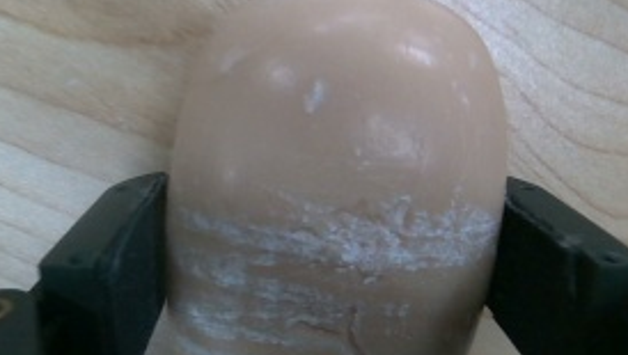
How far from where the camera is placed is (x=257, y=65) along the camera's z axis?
68 mm

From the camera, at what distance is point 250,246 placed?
6.9 cm

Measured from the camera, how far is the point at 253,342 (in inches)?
2.89

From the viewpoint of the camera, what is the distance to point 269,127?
0.219ft

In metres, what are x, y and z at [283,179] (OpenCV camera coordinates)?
(-0.004, 0.000, 0.067)

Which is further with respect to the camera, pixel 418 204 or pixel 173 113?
pixel 173 113

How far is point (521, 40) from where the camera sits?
0.098 meters

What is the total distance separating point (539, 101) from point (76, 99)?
9.1 centimetres

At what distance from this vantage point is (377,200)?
68 millimetres

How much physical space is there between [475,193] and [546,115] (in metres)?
0.040

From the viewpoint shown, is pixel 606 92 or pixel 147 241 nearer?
pixel 147 241

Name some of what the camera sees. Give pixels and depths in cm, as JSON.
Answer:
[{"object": "tan oval soap bar", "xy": [335, 204], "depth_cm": 6.8}]

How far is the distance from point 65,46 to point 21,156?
2.4 cm

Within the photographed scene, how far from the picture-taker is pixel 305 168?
6.7 cm

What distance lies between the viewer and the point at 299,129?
0.066 m

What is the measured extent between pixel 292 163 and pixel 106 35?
0.050 m

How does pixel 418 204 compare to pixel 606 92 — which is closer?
pixel 418 204

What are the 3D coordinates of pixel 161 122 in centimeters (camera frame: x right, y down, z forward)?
(-3.0, -1.1, 9.6)
